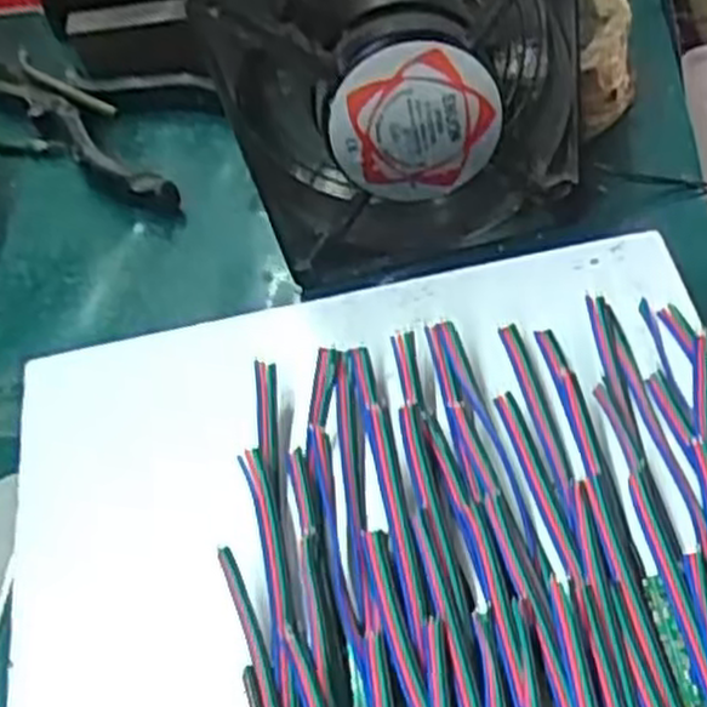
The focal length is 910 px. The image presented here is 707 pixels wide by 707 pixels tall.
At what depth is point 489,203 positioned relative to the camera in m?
0.374

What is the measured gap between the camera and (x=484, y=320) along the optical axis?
0.308 metres

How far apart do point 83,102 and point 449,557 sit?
30.2 cm

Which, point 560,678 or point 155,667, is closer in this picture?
point 560,678

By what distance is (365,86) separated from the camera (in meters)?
0.328

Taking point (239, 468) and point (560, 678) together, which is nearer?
point (560, 678)

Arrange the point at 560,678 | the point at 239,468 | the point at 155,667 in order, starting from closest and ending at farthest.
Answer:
the point at 560,678, the point at 155,667, the point at 239,468

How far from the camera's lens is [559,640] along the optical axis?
22.5cm

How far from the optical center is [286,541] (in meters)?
0.261

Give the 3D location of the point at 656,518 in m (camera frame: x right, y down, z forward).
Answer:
(0.084, 0.045, 0.241)

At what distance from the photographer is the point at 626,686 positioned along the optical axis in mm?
216

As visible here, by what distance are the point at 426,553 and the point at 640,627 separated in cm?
6.2

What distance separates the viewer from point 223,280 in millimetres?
402

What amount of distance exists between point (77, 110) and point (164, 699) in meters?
0.293

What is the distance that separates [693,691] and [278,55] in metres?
0.231

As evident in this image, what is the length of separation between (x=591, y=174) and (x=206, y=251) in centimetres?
16.3

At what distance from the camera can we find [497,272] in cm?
32.7

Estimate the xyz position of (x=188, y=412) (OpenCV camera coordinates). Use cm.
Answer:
(-4.9, 2.1, 30.3)

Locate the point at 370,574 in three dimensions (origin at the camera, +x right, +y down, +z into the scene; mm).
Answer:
(5, 61, 251)

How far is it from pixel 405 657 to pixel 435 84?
195 mm

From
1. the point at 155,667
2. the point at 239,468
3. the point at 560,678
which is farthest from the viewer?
the point at 239,468

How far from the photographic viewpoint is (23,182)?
459mm
